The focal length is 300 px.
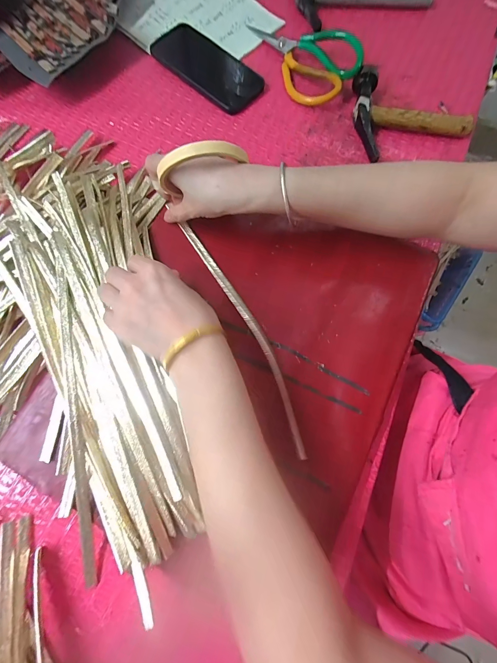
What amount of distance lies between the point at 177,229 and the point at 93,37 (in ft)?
1.000

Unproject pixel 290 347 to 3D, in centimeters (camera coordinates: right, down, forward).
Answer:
(4.3, 1.6, 30.3)

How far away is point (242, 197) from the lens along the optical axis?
256mm

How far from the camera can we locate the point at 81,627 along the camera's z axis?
0.248 m

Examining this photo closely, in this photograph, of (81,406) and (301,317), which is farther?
(301,317)

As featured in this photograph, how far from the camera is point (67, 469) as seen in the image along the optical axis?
260mm

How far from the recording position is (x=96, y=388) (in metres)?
0.264

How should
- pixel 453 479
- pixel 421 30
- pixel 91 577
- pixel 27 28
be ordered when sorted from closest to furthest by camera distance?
pixel 453 479 → pixel 91 577 → pixel 27 28 → pixel 421 30

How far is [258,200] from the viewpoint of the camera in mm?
257

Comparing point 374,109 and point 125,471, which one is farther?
point 374,109

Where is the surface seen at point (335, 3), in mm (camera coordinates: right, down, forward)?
(137, -515, 465)

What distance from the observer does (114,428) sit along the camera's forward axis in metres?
0.254

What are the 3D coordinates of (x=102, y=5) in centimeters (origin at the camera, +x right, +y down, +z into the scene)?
(-19.7, -43.8, 39.7)

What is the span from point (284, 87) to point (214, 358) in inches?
17.05

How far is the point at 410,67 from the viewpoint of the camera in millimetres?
496

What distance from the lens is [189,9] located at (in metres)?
0.462

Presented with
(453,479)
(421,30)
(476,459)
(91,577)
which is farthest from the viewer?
(421,30)

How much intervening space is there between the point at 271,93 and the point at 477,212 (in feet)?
1.095

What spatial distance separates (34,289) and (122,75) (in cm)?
35.4

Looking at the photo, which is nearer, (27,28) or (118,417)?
(118,417)

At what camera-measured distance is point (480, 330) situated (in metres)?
1.141

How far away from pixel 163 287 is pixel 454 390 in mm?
335

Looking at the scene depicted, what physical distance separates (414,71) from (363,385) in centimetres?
55.8
